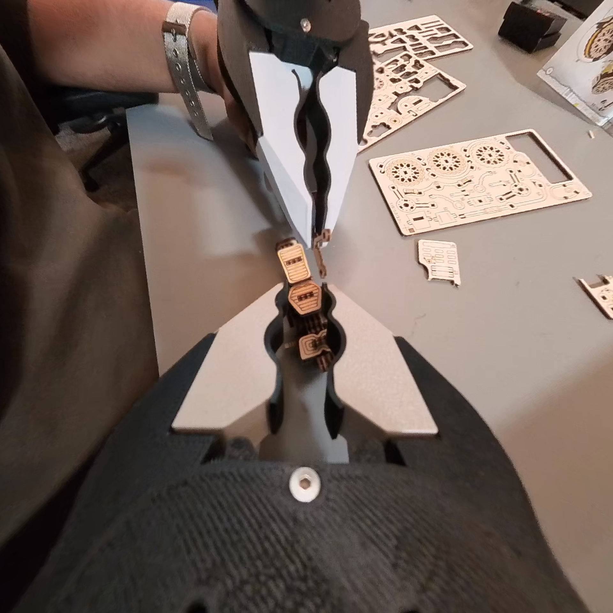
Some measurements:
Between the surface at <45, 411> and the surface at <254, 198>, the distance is 19.9 centimetres.
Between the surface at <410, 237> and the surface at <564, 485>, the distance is 17.5 centimetres.
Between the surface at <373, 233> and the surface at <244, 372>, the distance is 17.0 centimetres.
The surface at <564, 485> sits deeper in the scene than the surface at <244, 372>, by 5.9 centimetres.
